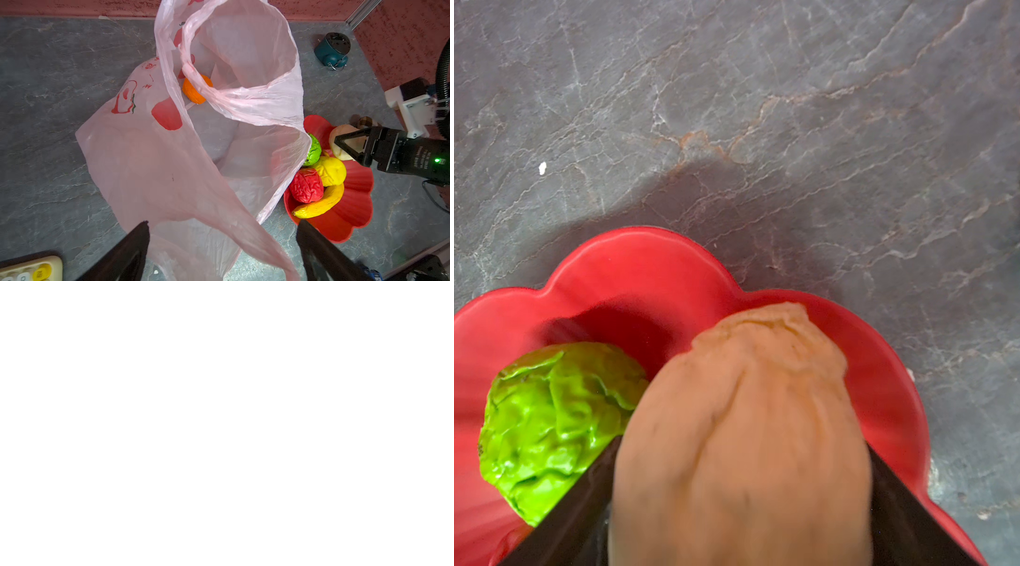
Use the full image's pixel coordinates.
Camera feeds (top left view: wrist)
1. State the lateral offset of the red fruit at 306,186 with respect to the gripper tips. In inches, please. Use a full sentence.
In the left-right direction, the red fruit at 306,186 is displaced from the claw by 6.7 in to the right.
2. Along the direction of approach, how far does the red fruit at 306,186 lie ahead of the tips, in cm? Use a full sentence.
Only counting the approach direction, the red fruit at 306,186 is forward of the fingertip plane by 18.2 cm.
